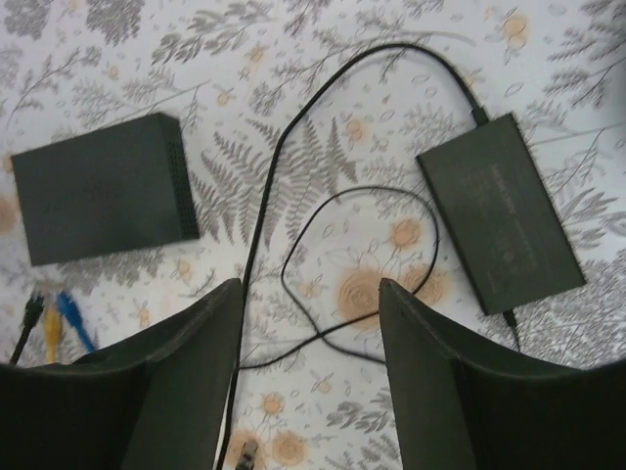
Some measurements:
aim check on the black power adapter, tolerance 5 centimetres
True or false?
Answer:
false
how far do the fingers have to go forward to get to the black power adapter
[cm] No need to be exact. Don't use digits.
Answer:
seven centimetres
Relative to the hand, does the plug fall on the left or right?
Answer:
left
